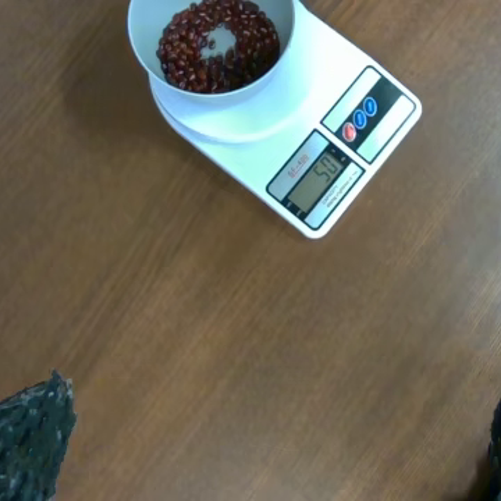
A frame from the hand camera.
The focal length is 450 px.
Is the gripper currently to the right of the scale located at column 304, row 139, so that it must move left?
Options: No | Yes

No

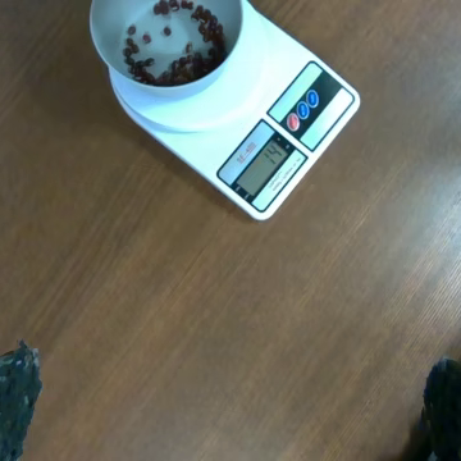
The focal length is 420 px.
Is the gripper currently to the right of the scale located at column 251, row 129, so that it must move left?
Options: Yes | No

No

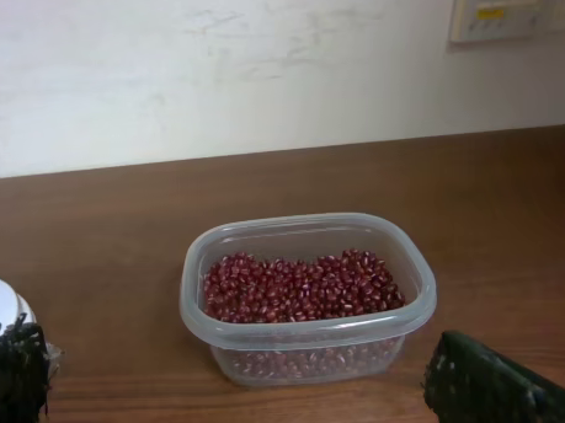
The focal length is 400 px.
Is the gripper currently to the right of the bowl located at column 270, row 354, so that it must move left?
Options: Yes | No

No

